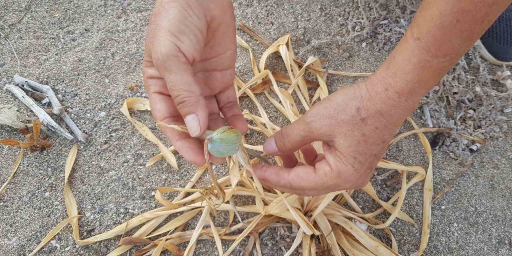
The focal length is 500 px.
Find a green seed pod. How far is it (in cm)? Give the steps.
Position in the image: (224, 142)
Edge pixels: (208, 149), (241, 134)
Size in the image = √((241 - 208)² + (149 - 134)²) = 36 px
Actual size ≈ 2.8 cm
Depth = focal length × actual size / size in the image = 500 × 2.8 / 36 = 38.9 cm
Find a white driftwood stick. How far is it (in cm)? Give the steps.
Position in the image: (54, 103)
Edge pixels: (14, 75), (88, 139)
Size in the image = √((88 - 14)² + (139 - 75)²) = 98 px
Actual size ≈ 10.5 cm
Depth = focal length × actual size / size in the image = 500 × 10.5 / 98 = 53.6 cm
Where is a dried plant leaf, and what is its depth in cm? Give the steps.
Position in the image: (145, 128)
Edge pixels: (127, 99), (177, 169)
Size in the image = √((177 - 127)² + (169 - 99)²) = 86 px
Actual size ≈ 8.6 cm
Depth = focal length × actual size / size in the image = 500 × 8.6 / 86 = 50.0 cm
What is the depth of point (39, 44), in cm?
59.2
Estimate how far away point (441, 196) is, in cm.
50.0
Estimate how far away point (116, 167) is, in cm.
51.0
